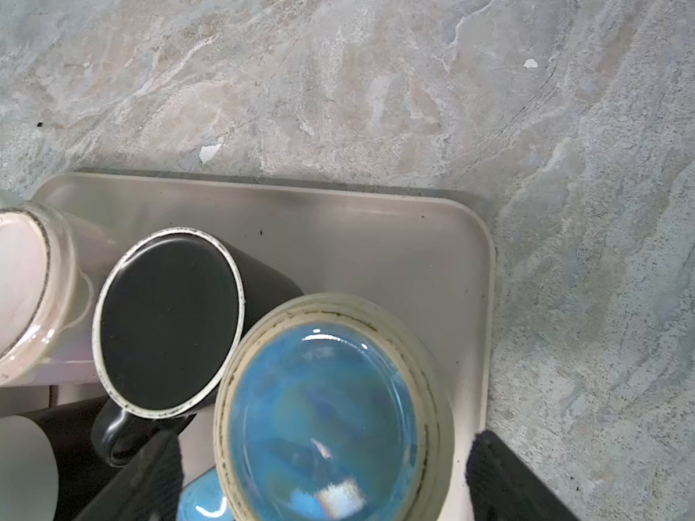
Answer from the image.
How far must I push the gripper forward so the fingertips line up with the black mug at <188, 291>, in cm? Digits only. 9.0
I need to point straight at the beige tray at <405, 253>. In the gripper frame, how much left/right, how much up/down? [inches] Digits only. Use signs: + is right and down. [2.2, 1.5]
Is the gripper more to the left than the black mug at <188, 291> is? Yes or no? no
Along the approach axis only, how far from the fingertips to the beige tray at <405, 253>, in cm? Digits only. 16.0
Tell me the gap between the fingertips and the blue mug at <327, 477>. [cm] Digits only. 4.0
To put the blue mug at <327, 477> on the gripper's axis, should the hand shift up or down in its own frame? down
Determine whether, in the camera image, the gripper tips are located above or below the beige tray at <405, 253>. below
